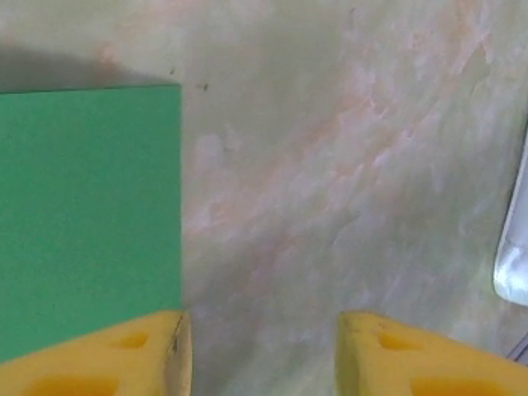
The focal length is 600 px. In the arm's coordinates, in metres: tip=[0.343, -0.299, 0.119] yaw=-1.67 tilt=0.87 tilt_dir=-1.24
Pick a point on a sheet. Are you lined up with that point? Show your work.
Sheet: at (29, 238)
Where the gripper would land if it went straight down: (19, 186)
Offset right in the image ≈ 0.002 m
Offset up in the image ≈ -0.015 m
Image right, in the arm's axes = (cos(yaw), sin(yaw)) = (cos(-1.67), sin(-1.67)) = (-0.099, -0.995)
Image up, in the arm's axes = (-sin(yaw), cos(yaw)) = (0.995, -0.099)
Move = offset right × image right + offset up × image up = 0.002 × (-0.099, -0.995) + (-0.015) × (0.995, -0.099) = (-0.015, -0.001) m
Target = tip + move = (0.343, -0.299) + (-0.015, -0.001) = (0.328, -0.300) m
Length of the move = √((-0.015)² + (-0.001)²) = 0.015 m
Lined up (within 0.02 m)? 0.015 < 0.02, so yes
